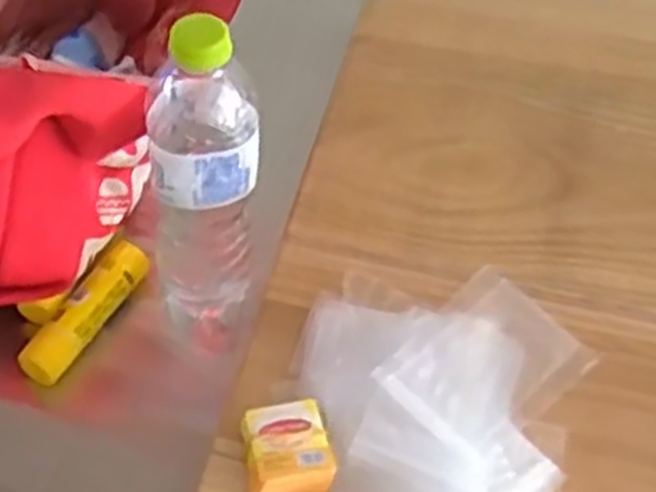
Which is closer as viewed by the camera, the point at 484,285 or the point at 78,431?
the point at 484,285

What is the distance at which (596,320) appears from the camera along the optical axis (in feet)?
2.04

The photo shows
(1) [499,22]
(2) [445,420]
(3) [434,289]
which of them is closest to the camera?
(2) [445,420]

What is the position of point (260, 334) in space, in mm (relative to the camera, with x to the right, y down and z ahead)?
(-42, 54, 594)

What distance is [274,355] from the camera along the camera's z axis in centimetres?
58.8

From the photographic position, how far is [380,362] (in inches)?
22.28

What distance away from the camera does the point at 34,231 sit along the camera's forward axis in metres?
0.58

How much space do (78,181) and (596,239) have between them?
0.34 metres

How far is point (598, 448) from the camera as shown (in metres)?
0.56

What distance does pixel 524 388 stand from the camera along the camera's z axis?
0.56m

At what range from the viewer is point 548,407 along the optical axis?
0.56 meters

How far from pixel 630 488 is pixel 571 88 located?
1.065 feet

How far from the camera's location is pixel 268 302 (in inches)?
23.77

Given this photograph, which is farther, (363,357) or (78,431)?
(78,431)

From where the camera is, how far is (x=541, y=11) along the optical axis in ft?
2.79

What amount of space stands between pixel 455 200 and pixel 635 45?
0.25 metres

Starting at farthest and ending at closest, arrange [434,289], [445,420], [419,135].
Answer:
[419,135] → [434,289] → [445,420]

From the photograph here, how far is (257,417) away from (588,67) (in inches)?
16.31

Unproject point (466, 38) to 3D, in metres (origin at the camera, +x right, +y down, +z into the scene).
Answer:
(0.105, -0.164, 0.804)

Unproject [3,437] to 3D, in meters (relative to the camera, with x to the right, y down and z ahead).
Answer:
(-0.228, 0.135, 0.650)

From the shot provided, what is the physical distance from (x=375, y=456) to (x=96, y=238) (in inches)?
8.95

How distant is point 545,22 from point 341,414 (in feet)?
1.43
